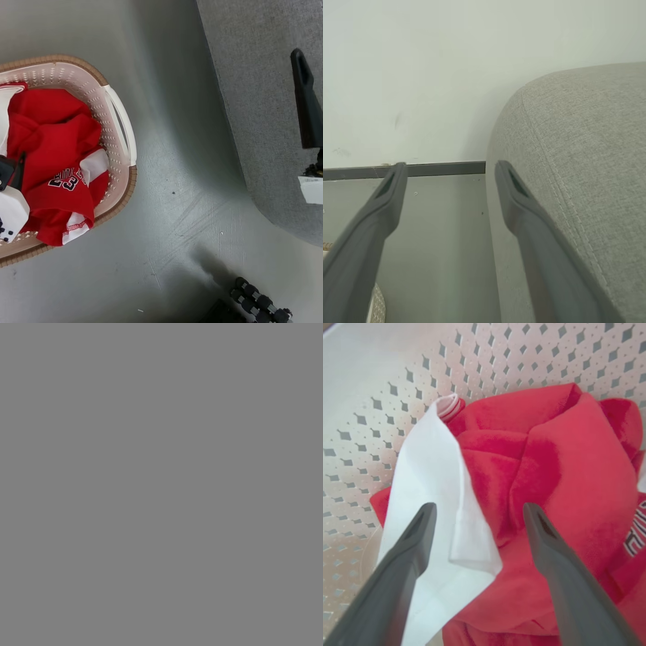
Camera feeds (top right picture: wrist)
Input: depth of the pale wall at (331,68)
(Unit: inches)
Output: About 14.4 inches.
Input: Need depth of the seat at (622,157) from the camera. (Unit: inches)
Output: About 7.0 inches.
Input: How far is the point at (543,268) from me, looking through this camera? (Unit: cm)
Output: About 6.6 centimetres.
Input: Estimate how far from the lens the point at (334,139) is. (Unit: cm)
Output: About 48.4 centimetres.
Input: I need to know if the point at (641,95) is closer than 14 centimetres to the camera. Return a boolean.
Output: False
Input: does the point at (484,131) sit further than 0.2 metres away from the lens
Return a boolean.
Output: True
